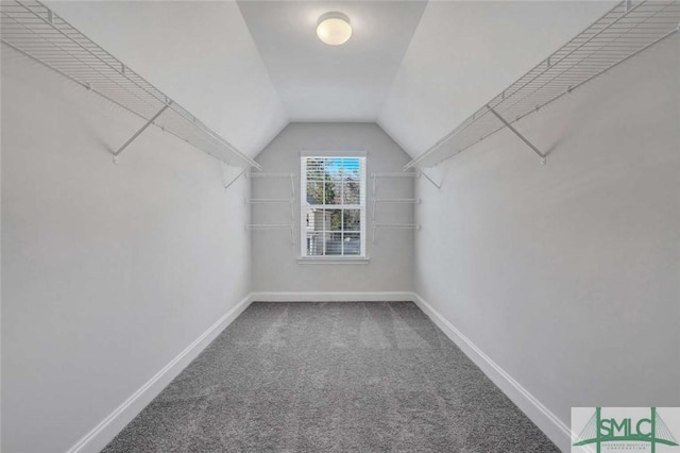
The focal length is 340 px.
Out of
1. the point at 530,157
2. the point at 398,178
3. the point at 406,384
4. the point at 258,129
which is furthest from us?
the point at 398,178

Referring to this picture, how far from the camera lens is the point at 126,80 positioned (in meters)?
1.61

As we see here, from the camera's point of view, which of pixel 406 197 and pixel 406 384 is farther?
pixel 406 197

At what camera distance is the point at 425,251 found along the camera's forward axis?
13.6ft

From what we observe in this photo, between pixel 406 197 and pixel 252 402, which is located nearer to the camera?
pixel 252 402

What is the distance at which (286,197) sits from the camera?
184 inches

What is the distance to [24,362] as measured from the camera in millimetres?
1300

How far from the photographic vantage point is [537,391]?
1890mm

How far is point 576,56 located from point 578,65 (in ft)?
0.13

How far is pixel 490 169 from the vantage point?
2.45 meters

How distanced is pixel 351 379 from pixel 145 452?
1304mm

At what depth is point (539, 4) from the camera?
1481mm

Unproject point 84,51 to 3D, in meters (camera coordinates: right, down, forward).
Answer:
(-1.01, -0.69, 1.34)

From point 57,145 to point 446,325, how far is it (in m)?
3.26

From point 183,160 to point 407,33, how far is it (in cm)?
190

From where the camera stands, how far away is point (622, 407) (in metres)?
1.38

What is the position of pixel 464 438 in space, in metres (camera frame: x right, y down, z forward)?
(0.66, 1.11, 1.78)

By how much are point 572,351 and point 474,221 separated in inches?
50.3

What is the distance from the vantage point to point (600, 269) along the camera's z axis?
4.78 feet

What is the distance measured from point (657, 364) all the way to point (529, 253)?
82 cm

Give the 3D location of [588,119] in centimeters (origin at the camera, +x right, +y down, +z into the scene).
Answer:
(111, -48, 151)

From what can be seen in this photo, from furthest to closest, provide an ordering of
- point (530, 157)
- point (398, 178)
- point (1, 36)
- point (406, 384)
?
point (398, 178)
point (406, 384)
point (530, 157)
point (1, 36)

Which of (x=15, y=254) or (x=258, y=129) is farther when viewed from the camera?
(x=258, y=129)
